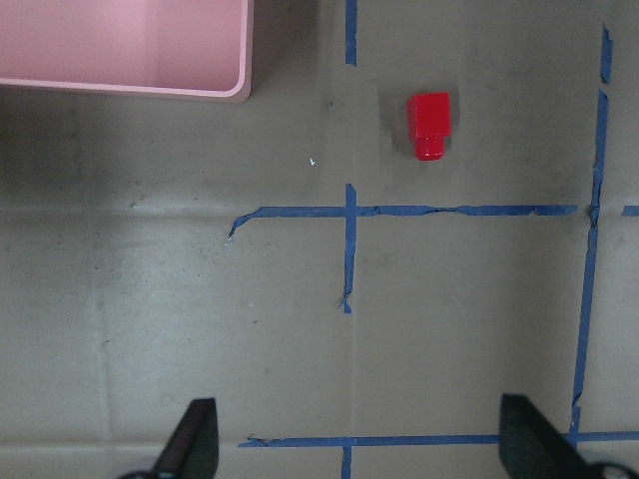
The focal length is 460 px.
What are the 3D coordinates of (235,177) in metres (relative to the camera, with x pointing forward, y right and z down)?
(0.439, -0.086, -0.057)

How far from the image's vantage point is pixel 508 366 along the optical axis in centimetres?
47.7

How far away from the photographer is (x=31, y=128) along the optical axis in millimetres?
426

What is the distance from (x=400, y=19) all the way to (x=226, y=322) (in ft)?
1.094

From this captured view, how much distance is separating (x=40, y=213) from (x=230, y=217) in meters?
0.180

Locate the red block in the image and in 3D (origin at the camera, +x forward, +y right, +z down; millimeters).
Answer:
[429,126], at (407, 92, -97)

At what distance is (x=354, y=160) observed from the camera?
0.441m

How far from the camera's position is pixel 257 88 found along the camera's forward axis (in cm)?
42.8

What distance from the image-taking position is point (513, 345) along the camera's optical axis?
474 mm

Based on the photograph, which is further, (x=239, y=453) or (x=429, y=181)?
(x=239, y=453)

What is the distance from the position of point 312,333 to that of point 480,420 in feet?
0.665

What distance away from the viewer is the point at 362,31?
1.388 ft

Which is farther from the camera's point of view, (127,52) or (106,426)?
(106,426)

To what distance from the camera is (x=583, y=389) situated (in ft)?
1.588

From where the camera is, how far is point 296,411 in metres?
0.478

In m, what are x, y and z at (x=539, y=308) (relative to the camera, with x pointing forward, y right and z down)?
(0.469, 0.218, 0.074)

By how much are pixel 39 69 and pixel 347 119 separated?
28.5cm

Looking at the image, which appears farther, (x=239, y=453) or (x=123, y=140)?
(x=239, y=453)
